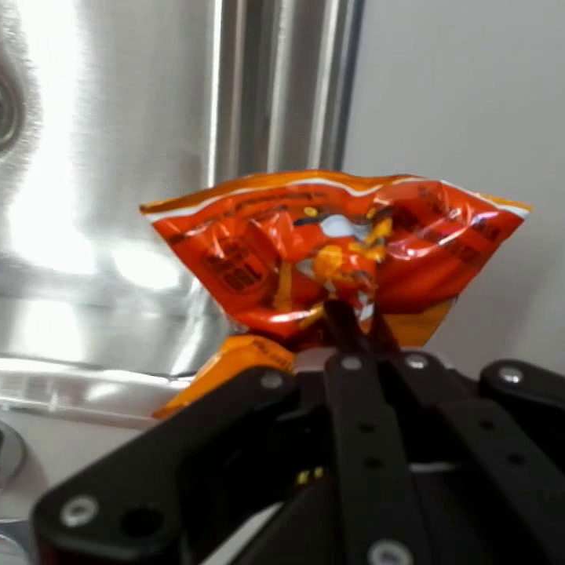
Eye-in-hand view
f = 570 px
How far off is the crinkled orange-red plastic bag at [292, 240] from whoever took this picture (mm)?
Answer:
156 mm
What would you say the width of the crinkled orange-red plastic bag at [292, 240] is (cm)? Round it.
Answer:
4 cm
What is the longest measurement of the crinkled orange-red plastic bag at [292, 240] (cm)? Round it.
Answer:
9 cm
